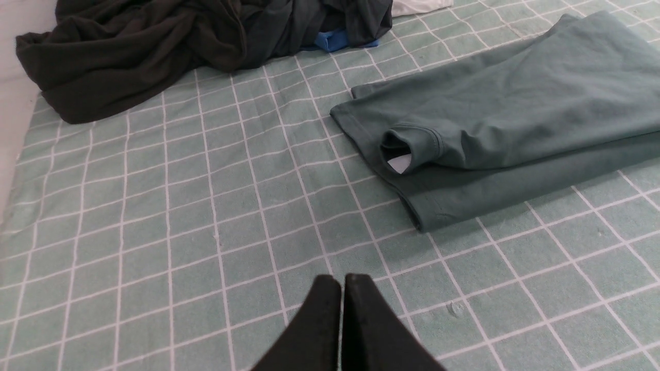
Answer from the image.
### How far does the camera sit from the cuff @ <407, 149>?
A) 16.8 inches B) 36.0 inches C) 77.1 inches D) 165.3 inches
A)

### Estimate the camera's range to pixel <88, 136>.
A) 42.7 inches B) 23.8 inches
B)

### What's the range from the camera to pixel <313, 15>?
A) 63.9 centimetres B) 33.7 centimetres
A)

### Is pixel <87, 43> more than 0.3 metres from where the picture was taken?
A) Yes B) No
A)

